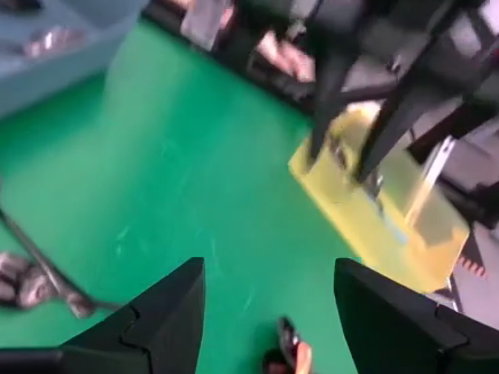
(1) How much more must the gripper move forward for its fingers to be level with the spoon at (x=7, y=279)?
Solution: 12.4 centimetres
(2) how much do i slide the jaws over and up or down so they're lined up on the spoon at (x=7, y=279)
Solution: 16.8 centimetres to the left / 7.6 centimetres down
